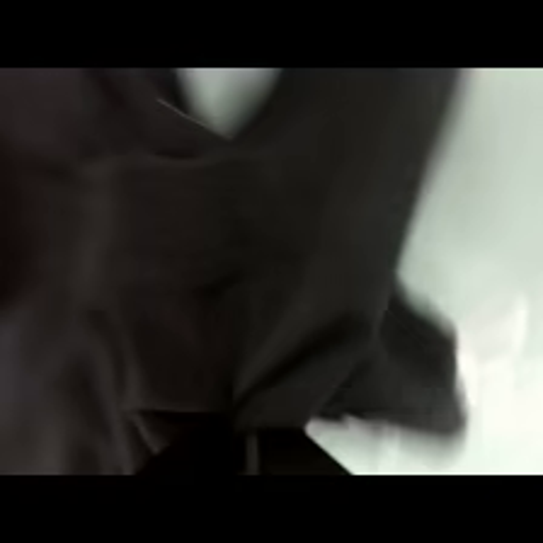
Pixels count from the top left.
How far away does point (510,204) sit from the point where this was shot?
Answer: I'd estimate 17cm.
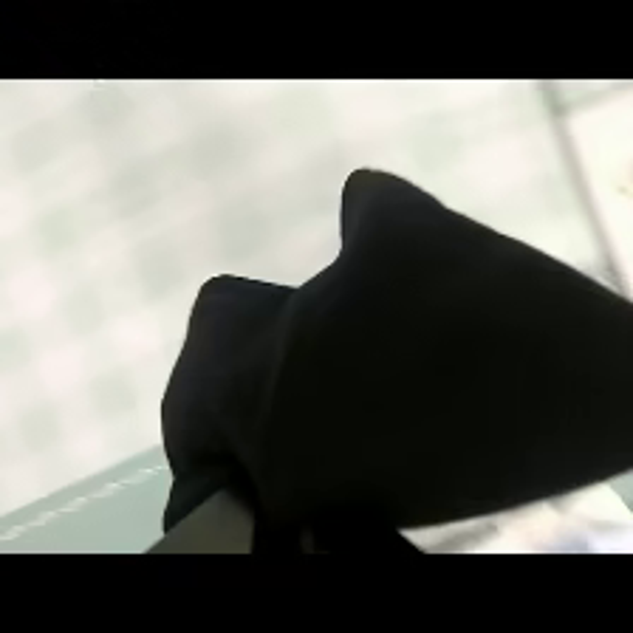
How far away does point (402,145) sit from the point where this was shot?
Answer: I'd estimate 52cm.
